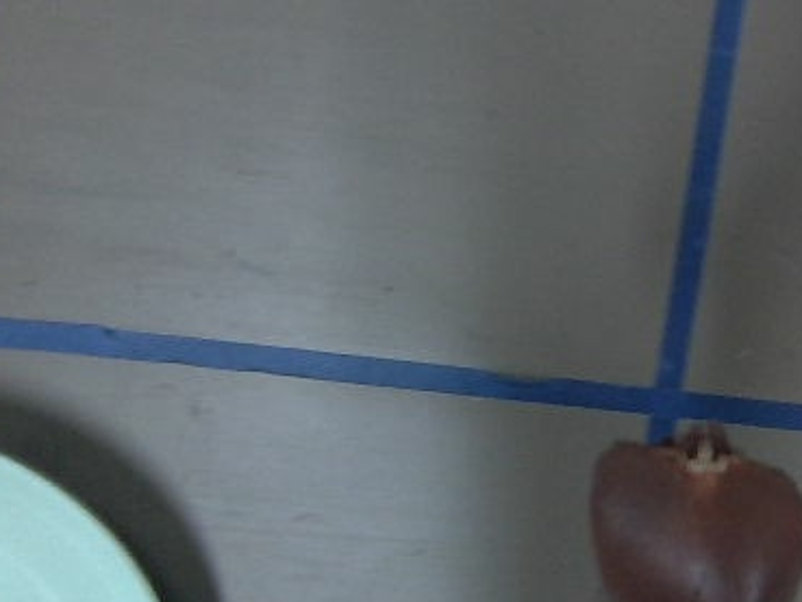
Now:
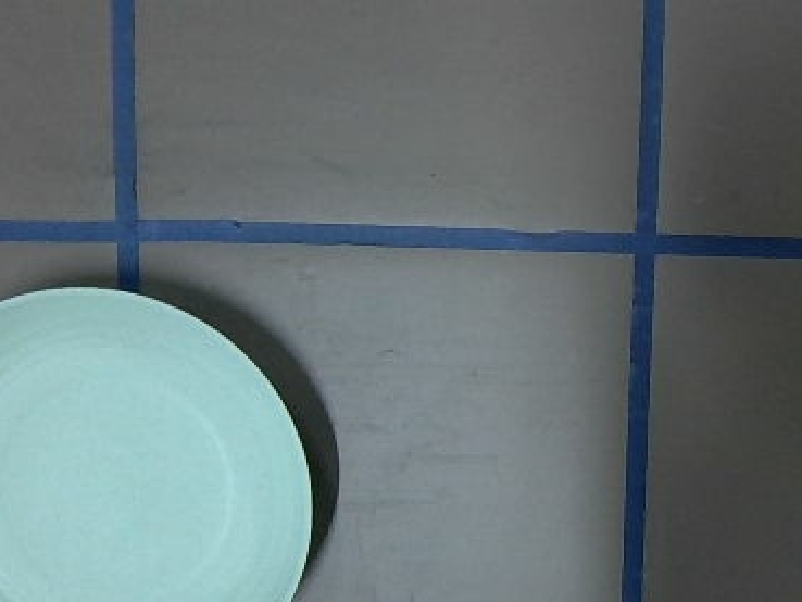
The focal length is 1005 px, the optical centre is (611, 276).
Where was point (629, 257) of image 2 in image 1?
[642, 418]
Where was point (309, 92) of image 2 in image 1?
[224, 161]
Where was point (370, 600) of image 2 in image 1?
out of view
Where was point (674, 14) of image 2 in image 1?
[738, 104]
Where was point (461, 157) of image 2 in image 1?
[429, 269]
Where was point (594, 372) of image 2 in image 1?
[580, 562]
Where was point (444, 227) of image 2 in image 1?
[397, 359]
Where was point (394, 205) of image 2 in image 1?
[331, 324]
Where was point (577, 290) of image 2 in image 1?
[568, 455]
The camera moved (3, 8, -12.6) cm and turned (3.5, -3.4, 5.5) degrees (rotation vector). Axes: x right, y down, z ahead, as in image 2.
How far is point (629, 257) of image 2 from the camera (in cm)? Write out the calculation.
Same point in image 1: (642, 418)
Lens distortion: small
Without the rotation = (642, 418) rotated by (-3.5, 3.4, -5.5) degrees = (719, 475)
Parallax in y = 475 − 257 = 218 px
Pixels from centre = 475 − 276 = 199 px
Depth = (focal length × move down − pixels from centre × move ahead) ÷ parallax = (1005 × 8 − 199 × (-12.6)) ÷ 218 = (8040 − (-2507.4)) ÷ 218 = 10547.4 ÷ 218 = 48.4 cm
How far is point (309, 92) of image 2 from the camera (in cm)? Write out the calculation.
Same point in image 1: (224, 161)
Lens distortion: small
Without the rotation = (224, 161) rotated by (-3.5, 3.4, -5.5) degrees = (286, 258)
Parallax in y = 258 − 92 = 166 px
Pixels from centre = 258 − 276 = -18 px
Depth = (focal length × move down − pixels from centre × move ahead) ÷ parallax = (1005 × 8 − (-18) × (-12.6)) ÷ 166 = (8040 − 226.8) ÷ 166 = 7813.2 ÷ 166 = 47.1 cm
